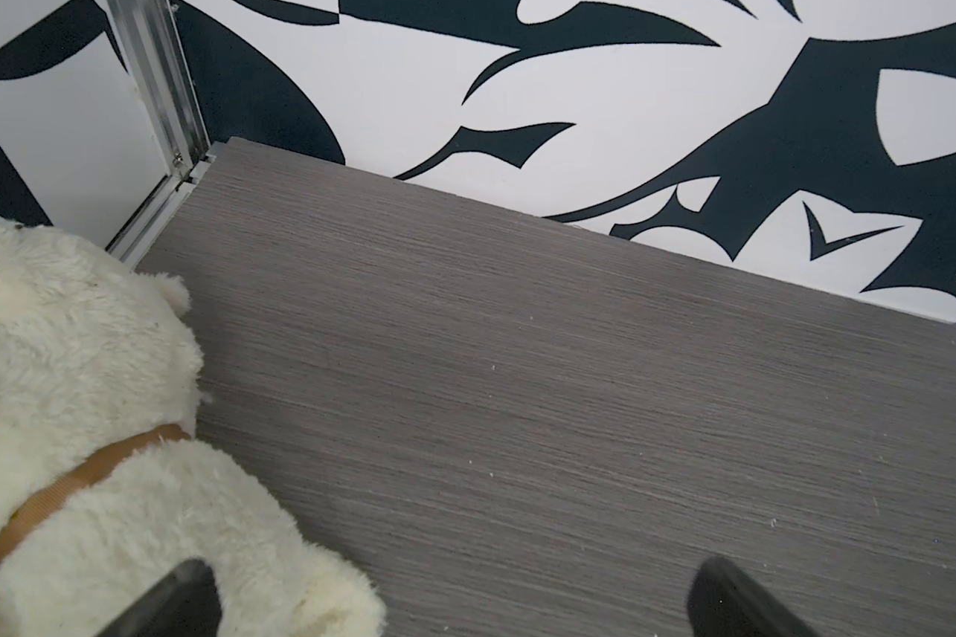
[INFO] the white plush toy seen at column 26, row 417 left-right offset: 16.7 centimetres to the left
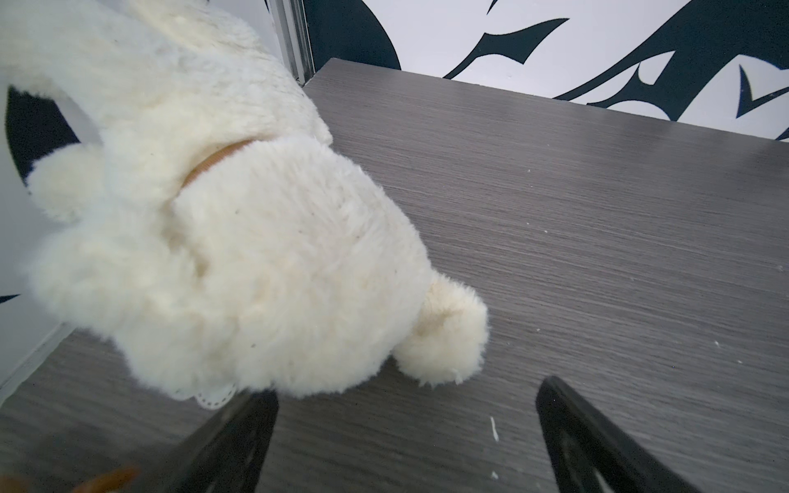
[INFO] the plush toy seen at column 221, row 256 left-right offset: 5.3 centimetres to the left
